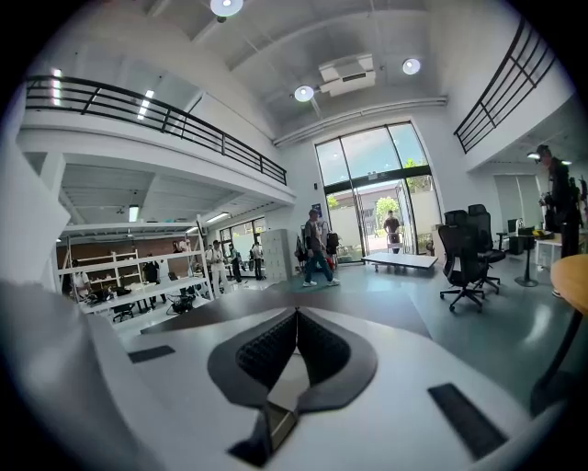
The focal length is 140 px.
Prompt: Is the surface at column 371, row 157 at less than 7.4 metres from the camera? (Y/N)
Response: Y

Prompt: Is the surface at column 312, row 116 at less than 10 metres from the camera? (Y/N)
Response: Y

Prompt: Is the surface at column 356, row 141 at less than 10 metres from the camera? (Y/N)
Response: Y

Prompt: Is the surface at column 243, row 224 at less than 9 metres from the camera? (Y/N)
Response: Y

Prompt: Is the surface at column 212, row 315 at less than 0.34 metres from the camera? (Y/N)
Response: N

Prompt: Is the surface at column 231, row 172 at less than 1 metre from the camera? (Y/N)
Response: N

